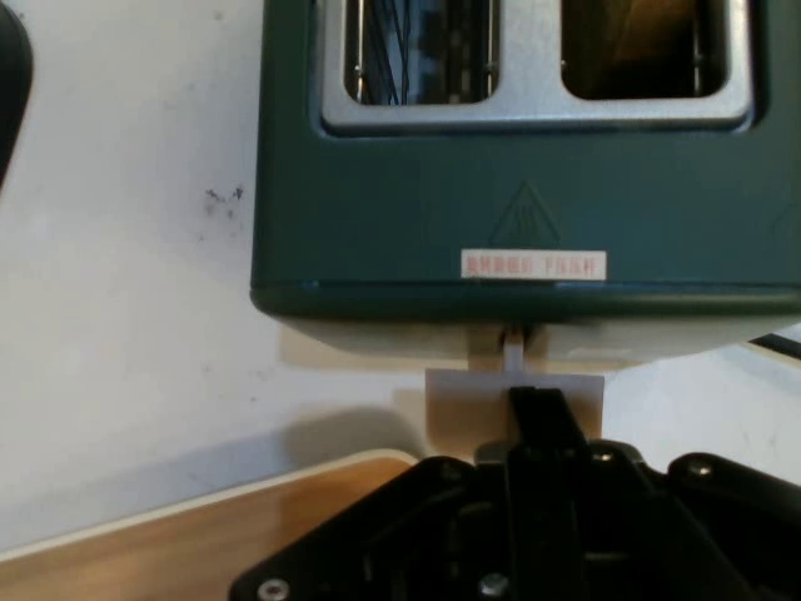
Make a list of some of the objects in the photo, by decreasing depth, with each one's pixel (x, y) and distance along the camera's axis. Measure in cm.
1. black object: [15, 51]; 34.6 cm
2. brown wooden board: [195, 554]; 31.5 cm
3. green toaster: [447, 175]; 16.6 cm

